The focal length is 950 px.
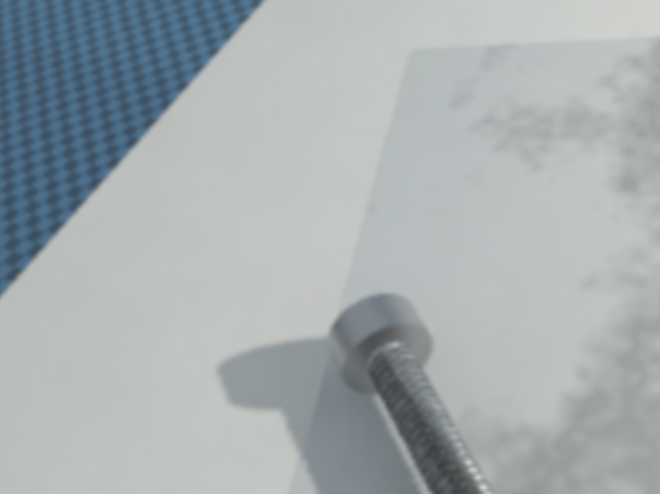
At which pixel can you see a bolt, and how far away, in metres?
(450,472), 0.256 metres

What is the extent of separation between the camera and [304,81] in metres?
0.43

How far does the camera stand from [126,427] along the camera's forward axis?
12.80 inches

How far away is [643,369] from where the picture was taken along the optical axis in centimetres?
28.5

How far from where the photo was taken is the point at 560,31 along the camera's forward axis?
0.41 m

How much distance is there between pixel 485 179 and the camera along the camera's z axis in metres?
0.36

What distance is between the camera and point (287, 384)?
0.32 m

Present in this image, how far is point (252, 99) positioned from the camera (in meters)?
0.43
